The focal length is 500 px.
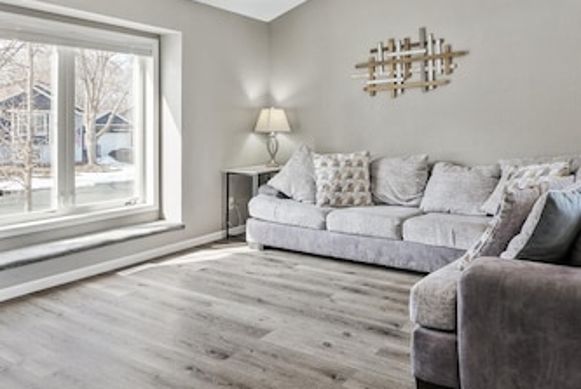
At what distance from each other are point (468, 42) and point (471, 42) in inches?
1.2

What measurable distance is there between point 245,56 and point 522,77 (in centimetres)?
278

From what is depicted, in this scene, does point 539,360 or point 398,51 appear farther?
point 398,51

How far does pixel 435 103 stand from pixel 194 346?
3050 mm

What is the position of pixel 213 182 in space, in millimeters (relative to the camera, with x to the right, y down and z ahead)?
(-773, -150, 5117)

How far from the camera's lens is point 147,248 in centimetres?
450

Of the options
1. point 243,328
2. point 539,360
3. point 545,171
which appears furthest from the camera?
point 545,171

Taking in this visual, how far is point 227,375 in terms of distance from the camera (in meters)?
2.49

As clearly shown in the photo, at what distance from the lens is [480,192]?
408 centimetres

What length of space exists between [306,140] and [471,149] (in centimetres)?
181

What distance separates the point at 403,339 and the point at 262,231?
84.7 inches

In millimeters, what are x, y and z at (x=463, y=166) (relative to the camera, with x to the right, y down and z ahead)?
(1539, -266, 4404)

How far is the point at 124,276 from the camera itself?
4042mm

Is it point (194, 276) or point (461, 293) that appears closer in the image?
point (461, 293)

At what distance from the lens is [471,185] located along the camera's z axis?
4.12 metres

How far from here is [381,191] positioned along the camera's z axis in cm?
467

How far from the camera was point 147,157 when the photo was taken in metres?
4.83

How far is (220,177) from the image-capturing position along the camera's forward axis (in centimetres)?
520

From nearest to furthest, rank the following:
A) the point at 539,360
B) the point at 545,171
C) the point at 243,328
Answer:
the point at 539,360 → the point at 243,328 → the point at 545,171

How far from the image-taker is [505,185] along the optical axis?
383cm

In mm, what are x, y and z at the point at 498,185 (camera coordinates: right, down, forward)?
(1671, -87, 3995)

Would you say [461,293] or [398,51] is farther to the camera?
[398,51]

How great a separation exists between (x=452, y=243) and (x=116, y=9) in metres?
3.24
